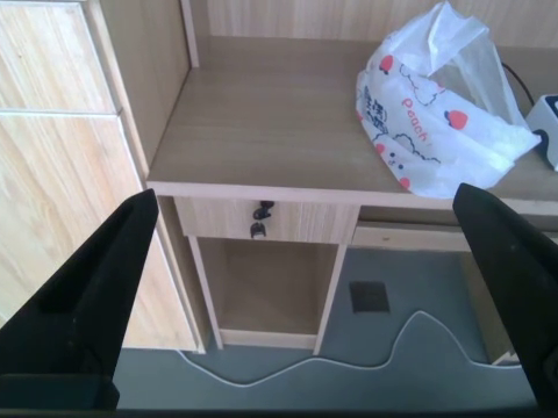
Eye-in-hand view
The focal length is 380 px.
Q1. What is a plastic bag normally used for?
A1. Carrying or holding items

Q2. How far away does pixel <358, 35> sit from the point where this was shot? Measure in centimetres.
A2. 75.6

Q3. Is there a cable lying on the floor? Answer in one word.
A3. Yes

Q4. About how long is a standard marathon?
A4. About 42.2 kilometres

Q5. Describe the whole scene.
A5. A wooden desk with a small drawer and an open compartment below stands beside a light wood cabinet. A white plastic bag with red and blue prints sits on the desktop, and a pale cable runs across the grey floor. Dark gripper fingers show at the left and right edges.

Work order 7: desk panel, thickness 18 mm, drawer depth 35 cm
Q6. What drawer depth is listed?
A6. 35 cm

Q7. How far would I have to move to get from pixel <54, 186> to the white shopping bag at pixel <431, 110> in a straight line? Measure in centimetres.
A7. 50.5

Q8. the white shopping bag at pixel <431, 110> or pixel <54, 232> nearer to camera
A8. white shopping bag at pixel <431, 110>

